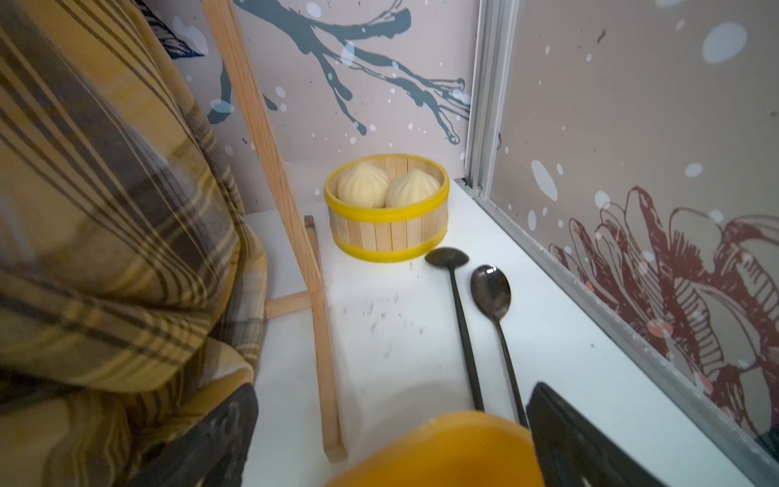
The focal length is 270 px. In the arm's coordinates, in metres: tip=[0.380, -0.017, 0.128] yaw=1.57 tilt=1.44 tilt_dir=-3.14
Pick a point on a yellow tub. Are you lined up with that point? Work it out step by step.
Yellow tub: pixel (377, 234)
Where the gripper would land if lowered straight down: (395, 460)
Offset right in the picture ≈ -0.019 m
Offset up in the picture ≈ 0.208 m
Picture right, in the arm's axes = (cos(yaw), sin(yaw)) = (cos(1.57), sin(1.57)) = (0.001, 1.000)
Picture up, in the arm's axes = (-sin(yaw), cos(yaw)) = (-1.000, 0.001)
Move = offset right × picture right + offset up × picture up = -0.019 × (0.001, 1.000) + 0.208 × (-1.000, 0.001) = (-0.208, -0.019) m
Goal = tip + move = (0.380, -0.017) + (-0.208, -0.019) = (0.172, -0.036) m
Distance to move = √((-0.208)² + (-0.019)²) = 0.209 m
Lined up (within 0.02 m)? 0.209 ≥ 0.02, so no
